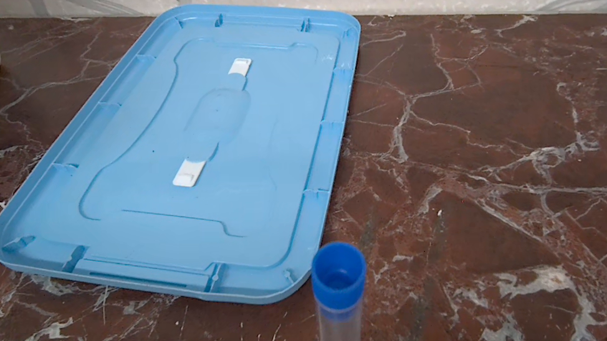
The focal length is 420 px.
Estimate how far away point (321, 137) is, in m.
0.380
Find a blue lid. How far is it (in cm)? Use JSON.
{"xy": [174, 196], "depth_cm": 34.0}
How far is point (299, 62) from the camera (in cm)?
45.4
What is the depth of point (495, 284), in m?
0.289
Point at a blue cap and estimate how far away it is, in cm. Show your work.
Position in the image: (340, 267)
Opposite edges: (311, 276), (365, 276)
Apparent size = 365 - 311 = 54 px
Physical size ≈ 1.6 cm
Distance from the camera = focal length * physical size / apparent size = 420 * 1.6 / 54 = 12.4 cm
